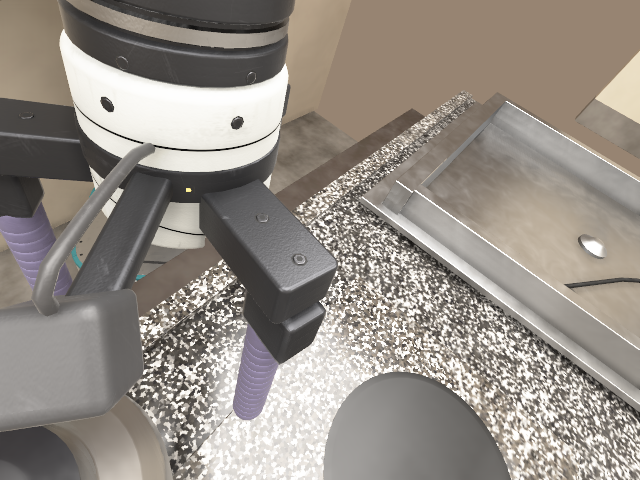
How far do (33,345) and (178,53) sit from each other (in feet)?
0.235

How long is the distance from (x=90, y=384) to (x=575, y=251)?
100.5cm

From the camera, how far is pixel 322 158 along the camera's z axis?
91.02 inches

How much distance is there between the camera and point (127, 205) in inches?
3.97

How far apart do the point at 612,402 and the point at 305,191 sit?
71.4cm

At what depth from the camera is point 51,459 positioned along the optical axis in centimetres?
20.0

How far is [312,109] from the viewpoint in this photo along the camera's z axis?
2.615 m

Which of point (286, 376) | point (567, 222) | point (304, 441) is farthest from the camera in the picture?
point (567, 222)

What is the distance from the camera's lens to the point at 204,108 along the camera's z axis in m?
0.097

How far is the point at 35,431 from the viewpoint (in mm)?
207

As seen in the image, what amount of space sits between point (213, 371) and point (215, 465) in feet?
0.345

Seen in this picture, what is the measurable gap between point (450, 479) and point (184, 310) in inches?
16.05

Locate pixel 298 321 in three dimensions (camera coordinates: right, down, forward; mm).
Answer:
(-7, 26, 113)

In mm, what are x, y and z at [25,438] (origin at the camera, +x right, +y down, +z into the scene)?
(-166, 112, 202)

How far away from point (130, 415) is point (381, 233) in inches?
21.12

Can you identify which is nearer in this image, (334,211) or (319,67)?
(334,211)

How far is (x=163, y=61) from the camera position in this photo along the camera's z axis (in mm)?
88

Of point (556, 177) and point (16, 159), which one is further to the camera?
point (556, 177)

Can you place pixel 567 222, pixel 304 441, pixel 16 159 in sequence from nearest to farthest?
pixel 16 159, pixel 304 441, pixel 567 222

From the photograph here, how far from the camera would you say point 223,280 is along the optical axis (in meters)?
0.534

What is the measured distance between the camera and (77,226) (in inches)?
2.83

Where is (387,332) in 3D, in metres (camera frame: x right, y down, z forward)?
(0.106, 0.146, 0.563)

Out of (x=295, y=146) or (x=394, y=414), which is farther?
(x=295, y=146)
